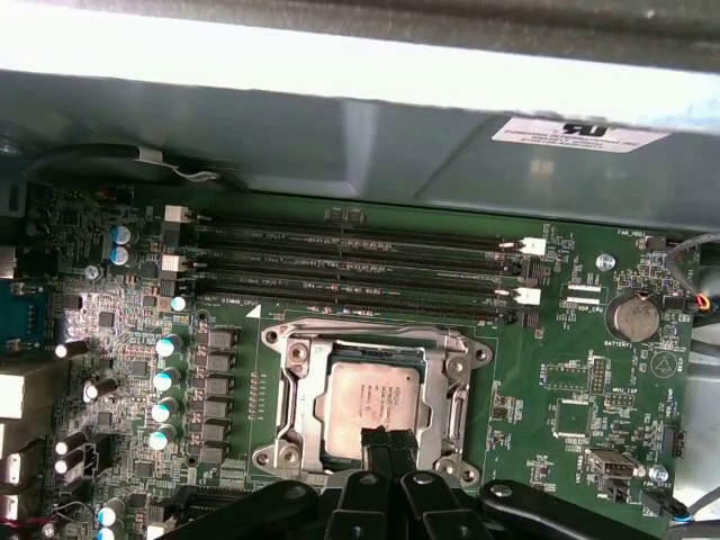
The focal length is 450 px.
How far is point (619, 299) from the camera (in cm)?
19.8
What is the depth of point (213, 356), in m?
0.193
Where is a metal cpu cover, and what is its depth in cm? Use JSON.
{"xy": [343, 387], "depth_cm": 19.3}
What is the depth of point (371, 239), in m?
0.198
